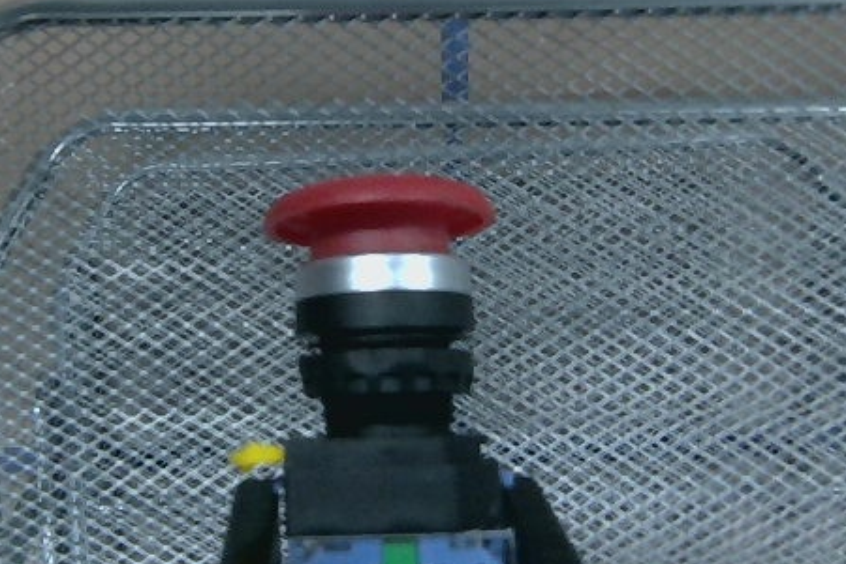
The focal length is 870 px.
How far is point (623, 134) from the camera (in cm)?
31.9
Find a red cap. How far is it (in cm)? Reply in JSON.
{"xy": [365, 215], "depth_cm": 16.3}
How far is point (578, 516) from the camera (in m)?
0.293
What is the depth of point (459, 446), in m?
0.147
